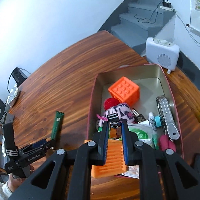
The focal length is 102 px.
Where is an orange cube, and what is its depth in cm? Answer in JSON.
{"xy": [124, 91], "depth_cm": 22.8}
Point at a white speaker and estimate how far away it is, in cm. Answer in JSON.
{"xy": [162, 55], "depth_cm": 57.2}
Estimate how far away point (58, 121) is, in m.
0.28
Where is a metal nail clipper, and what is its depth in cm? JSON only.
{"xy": [114, 119], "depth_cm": 12.9}
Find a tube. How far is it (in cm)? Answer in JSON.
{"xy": [57, 124], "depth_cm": 27.6}
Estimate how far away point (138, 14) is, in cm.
115.5
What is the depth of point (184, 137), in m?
0.18
